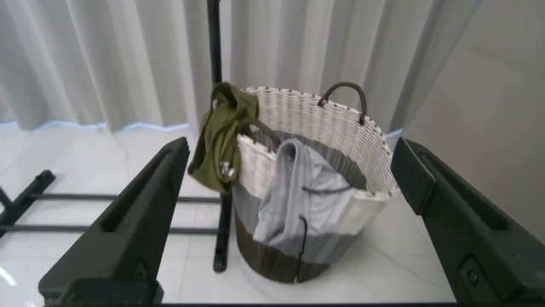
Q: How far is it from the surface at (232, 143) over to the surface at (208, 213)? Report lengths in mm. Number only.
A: 493
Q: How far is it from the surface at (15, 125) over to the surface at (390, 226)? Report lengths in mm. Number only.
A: 1749
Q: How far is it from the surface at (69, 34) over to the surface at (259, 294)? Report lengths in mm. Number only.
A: 1290
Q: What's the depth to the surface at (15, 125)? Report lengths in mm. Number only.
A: 1315
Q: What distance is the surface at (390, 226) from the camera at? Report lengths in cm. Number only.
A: 102.2
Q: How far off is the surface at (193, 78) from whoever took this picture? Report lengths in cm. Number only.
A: 124.9
